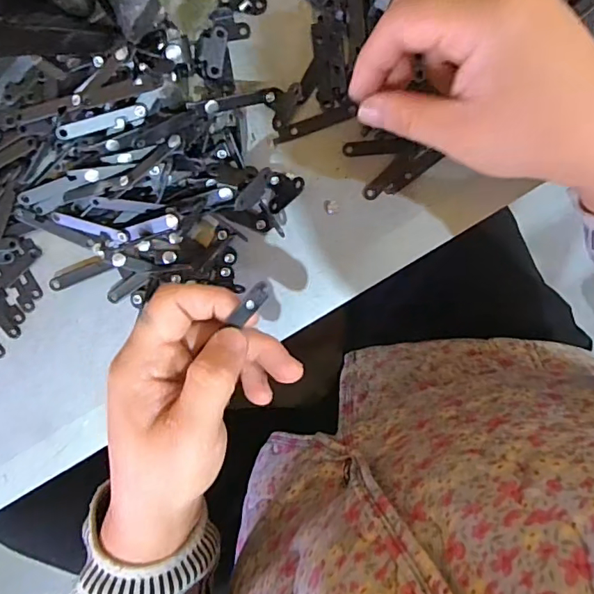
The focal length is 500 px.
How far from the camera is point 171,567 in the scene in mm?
259

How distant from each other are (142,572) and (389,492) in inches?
5.28

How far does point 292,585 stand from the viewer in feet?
0.866

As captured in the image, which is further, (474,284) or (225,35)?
(474,284)

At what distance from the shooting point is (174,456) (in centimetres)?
21.7

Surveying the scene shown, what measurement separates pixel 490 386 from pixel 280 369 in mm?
143

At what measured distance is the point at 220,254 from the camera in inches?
11.96

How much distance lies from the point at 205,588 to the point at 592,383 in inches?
10.45

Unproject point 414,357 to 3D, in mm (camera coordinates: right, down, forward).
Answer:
(98, 50, 420)

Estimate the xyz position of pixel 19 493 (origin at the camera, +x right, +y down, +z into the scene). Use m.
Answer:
(-0.186, 0.132, 0.336)

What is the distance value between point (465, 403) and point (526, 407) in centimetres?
3.8

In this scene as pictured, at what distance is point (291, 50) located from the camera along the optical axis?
299 millimetres

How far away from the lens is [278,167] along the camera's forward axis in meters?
0.306

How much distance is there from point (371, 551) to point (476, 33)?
23.5cm

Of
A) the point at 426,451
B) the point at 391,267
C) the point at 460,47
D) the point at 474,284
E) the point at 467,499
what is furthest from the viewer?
the point at 474,284

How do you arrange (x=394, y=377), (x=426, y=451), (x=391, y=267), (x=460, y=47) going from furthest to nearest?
(x=394, y=377), (x=391, y=267), (x=426, y=451), (x=460, y=47)

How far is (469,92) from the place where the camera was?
21.5 cm

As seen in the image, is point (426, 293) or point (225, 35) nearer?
point (225, 35)

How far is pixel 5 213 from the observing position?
311mm

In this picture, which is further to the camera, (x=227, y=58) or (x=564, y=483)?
(x=227, y=58)

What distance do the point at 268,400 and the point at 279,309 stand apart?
0.225 ft

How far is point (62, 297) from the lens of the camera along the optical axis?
1.049 ft

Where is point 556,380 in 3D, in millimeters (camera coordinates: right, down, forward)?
(157, 51, 303)
